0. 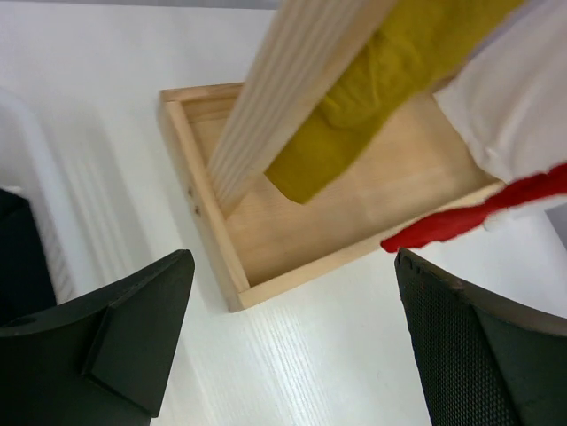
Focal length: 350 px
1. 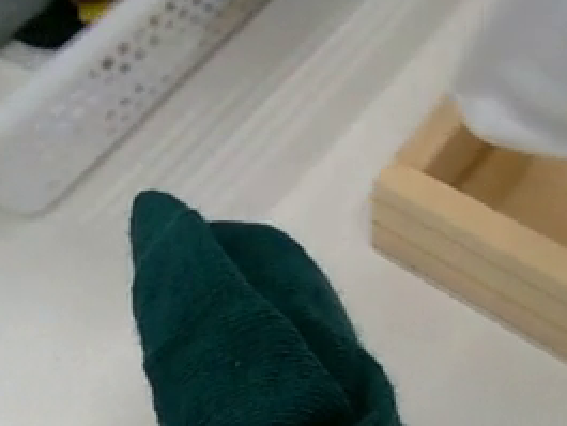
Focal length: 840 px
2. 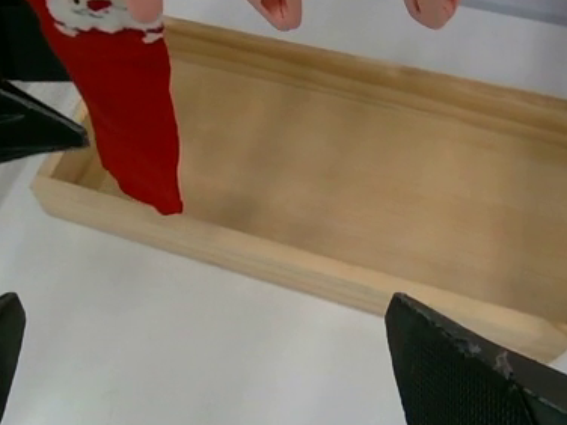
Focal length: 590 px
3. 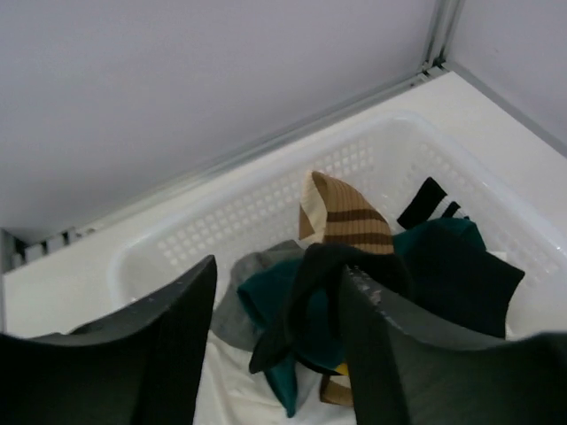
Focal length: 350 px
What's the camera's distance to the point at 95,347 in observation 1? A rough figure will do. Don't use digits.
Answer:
Thirty-seven centimetres
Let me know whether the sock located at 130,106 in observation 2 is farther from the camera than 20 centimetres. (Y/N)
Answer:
Y
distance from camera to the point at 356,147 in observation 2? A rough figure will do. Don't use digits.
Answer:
Fifty-nine centimetres
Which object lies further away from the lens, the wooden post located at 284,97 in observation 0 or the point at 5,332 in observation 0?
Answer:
The wooden post located at 284,97 in observation 0
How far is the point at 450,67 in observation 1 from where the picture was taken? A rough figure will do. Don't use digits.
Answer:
Forty-six centimetres
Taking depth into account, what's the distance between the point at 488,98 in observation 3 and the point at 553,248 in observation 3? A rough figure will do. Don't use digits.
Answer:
Thirty-three centimetres
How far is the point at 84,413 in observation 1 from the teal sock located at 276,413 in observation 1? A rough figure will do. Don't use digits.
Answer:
Twenty-eight centimetres
